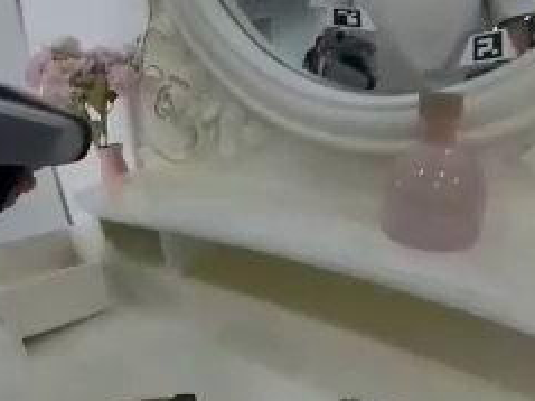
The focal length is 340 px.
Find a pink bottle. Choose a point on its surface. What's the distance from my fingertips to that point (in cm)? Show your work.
Where the fingertips would meet: pixel (245, 399), depth ≈ 10.7 cm
Pink bottle: pixel (435, 193), depth ≈ 21.0 cm
Forward = object depth − fingertip depth = 21.0 − 10.7 = 10.3 cm
Right of the fingertips ≈ 11.9 cm
Down from the fingertips ≈ -8.4 cm
Straight-line distance = √(forward² + right² + down²) = √(10.3² + 11.9² + (-8.4)²) = 17.8 cm
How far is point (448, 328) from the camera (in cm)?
27.1
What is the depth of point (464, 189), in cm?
20.1
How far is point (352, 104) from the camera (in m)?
0.274
